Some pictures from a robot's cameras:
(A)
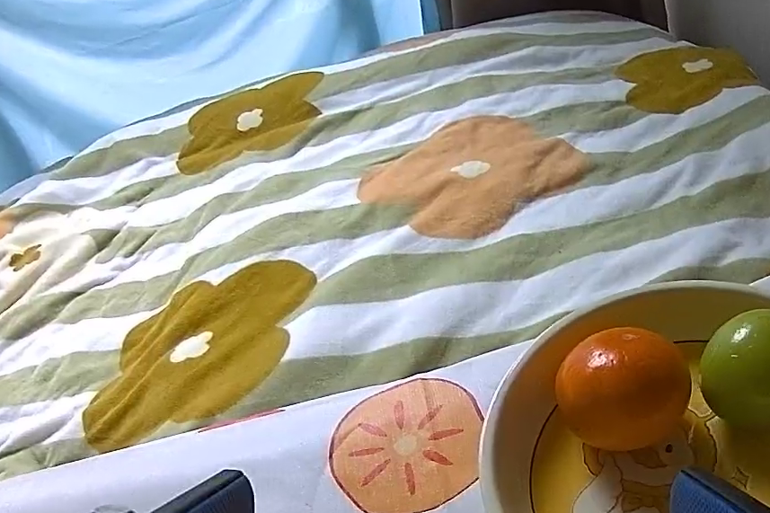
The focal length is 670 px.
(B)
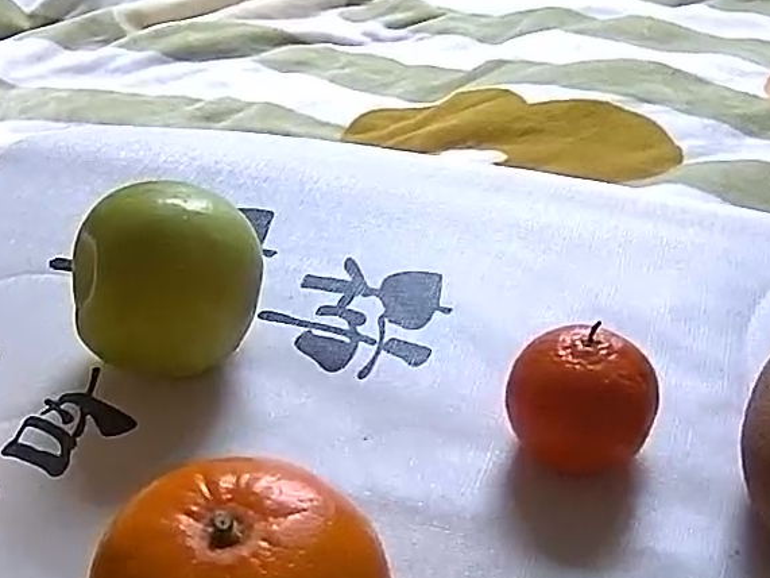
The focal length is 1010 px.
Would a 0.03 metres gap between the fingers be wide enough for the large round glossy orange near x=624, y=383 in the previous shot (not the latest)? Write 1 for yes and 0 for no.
0

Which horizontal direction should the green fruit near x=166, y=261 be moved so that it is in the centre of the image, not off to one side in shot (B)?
Right.

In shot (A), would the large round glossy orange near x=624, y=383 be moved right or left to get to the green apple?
Right.

